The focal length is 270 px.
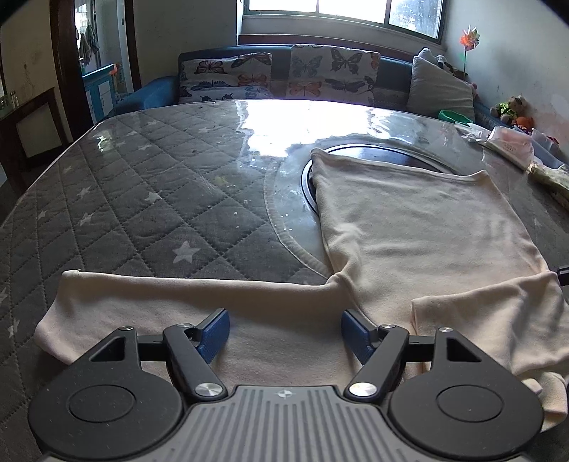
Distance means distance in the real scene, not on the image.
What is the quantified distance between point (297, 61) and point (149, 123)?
56.51 inches

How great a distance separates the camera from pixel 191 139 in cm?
36.6

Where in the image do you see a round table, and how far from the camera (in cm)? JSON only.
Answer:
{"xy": [149, 198], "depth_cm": 26.1}

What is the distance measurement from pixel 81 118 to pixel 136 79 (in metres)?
0.803

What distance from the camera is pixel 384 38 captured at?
1799 millimetres

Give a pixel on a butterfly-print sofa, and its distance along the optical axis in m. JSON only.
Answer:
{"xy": [284, 76], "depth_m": 1.505}

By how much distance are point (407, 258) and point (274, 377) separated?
0.488 feet

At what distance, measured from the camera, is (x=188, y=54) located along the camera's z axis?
1368 millimetres

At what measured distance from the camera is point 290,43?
1.591 metres

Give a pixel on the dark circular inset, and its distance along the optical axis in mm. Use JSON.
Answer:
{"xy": [370, 152], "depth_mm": 356}

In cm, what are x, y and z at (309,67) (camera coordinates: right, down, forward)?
(15.6, -119.1, 143.1)

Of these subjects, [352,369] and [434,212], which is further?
[434,212]

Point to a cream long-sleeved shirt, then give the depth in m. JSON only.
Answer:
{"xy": [420, 227], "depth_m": 0.245}

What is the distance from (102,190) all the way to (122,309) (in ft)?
0.658

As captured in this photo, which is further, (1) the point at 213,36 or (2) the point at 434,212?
(1) the point at 213,36

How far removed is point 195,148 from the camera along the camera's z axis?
342 mm

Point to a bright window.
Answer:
(341, 11)

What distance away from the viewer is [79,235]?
220 millimetres

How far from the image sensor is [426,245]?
0.227m

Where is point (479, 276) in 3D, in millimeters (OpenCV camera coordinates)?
(184, 25, 201)

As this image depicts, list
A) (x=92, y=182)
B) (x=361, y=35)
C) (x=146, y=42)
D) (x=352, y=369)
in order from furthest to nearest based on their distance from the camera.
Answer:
(x=361, y=35), (x=146, y=42), (x=92, y=182), (x=352, y=369)

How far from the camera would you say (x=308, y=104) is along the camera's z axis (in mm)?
500
